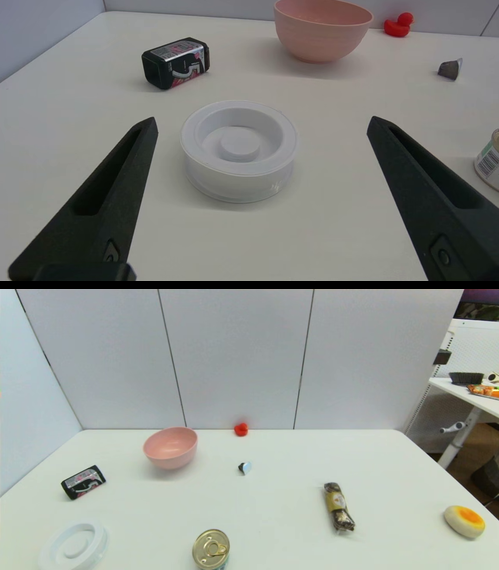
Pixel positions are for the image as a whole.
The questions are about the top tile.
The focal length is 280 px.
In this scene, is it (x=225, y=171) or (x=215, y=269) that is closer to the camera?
(x=215, y=269)

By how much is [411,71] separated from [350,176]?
285 millimetres

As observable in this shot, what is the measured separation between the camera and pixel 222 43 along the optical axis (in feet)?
1.599

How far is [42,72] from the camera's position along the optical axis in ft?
1.227

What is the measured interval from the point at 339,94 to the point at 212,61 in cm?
19.7

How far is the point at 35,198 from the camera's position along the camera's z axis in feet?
0.724

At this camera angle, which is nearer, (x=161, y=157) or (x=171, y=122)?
(x=161, y=157)

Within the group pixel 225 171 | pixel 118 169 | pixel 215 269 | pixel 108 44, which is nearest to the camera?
pixel 118 169

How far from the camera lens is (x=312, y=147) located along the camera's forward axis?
288 millimetres

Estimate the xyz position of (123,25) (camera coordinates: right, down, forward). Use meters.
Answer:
(-0.245, -0.223, 0.534)

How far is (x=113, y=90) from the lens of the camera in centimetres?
35.2

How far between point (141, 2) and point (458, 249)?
66.6 centimetres

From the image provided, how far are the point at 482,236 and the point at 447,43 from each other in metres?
0.627

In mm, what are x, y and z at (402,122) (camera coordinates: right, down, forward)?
(181, -22, 333)

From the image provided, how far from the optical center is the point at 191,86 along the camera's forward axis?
1.211 ft

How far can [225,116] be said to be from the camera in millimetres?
277

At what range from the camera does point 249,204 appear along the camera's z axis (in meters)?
0.229
